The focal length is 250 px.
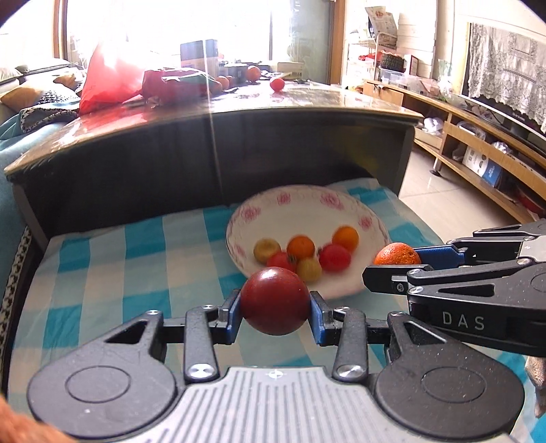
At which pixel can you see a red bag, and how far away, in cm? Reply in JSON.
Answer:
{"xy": [109, 78], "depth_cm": 40.5}

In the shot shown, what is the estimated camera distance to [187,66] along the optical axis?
18.49 inches

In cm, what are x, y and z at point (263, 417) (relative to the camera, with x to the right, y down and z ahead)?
(-0.2, 4.0, 4.5)

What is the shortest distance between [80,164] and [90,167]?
0.048 ft

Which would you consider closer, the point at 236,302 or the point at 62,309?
the point at 236,302

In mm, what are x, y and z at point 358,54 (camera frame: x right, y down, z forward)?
(694, -1508, 1616)

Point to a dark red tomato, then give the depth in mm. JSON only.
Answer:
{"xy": [275, 301], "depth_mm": 121}

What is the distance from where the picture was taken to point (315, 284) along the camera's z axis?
24.3cm

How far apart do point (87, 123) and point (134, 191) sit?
0.583 ft

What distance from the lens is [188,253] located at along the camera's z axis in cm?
28.4

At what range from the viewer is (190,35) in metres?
1.770

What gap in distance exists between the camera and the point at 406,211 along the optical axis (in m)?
0.348

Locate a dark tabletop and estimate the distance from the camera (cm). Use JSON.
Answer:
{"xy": [307, 102], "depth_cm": 29.4}

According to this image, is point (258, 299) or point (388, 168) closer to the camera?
point (258, 299)

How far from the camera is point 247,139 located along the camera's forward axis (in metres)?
0.288

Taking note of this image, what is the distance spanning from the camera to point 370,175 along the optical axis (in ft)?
1.306

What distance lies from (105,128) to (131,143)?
0.166 ft

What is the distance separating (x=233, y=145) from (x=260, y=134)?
36 mm

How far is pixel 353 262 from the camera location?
0.265m

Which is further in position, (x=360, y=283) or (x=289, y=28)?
(x=289, y=28)
